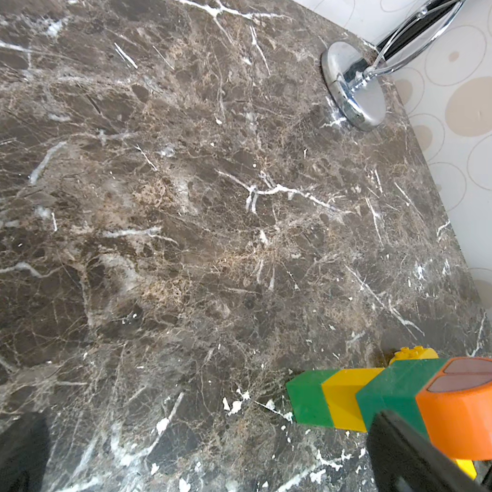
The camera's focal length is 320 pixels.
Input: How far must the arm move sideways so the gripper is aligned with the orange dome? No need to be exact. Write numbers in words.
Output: Right fourteen centimetres
